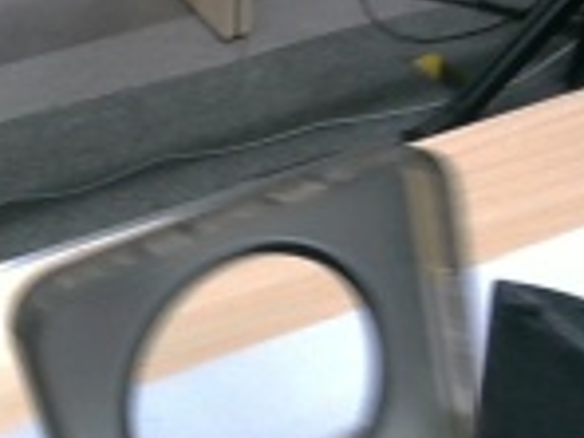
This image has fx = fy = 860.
Query: From where this photo was taken, how far away is the spot at (242, 171)?
Result: Looks like 148.0 cm.
Query: Where along the depth axis is the spot at (333, 73), counting from the camera?
Result: Roughly 171.3 cm.
Query: Looking at this photo, what's the depth of the spot at (191, 132)?
Result: 155.5 cm.
Query: What's the as-the-crow-flies distance from the spot at (242, 171) to the spot at (333, 73)?
Result: Approximately 34.4 cm.
Query: how far away is the spot at (542, 211) from the camera in this shot
Result: It's 41.0 cm away.
Query: how far between the spot at (518, 258) and the spot at (518, 230)
Result: Roughly 4.6 cm in a straight line.
Query: How far is the spot at (518, 230) from me, looking through this camera?
Result: Roughly 39.9 cm from the viewpoint.
